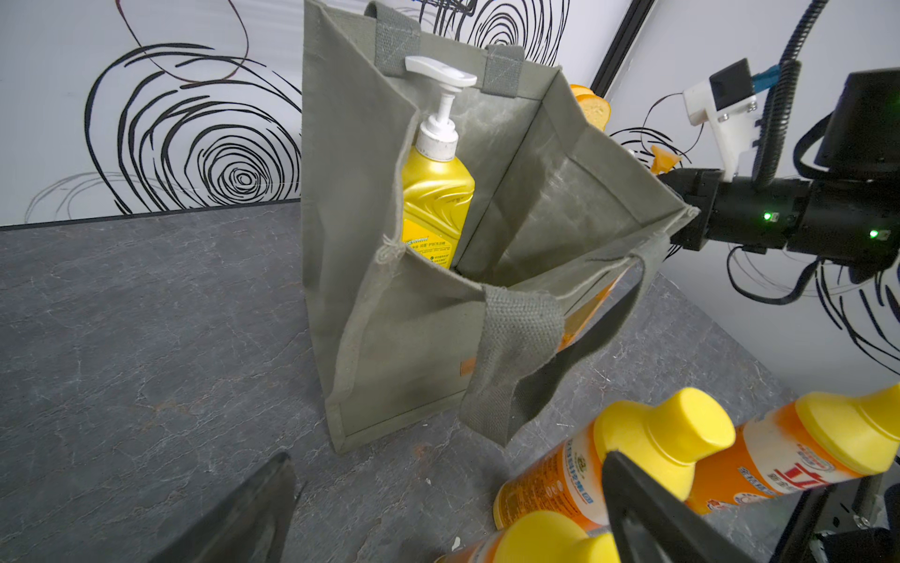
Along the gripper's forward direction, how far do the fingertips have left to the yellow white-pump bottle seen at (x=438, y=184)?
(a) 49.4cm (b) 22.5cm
(b) 22.5cm
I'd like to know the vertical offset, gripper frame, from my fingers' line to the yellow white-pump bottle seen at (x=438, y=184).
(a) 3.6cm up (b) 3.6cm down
(a) 3.6cm up
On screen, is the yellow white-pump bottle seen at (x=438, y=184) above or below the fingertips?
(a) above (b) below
(a) above
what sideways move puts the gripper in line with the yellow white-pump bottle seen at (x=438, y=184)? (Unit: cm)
0.7cm left.
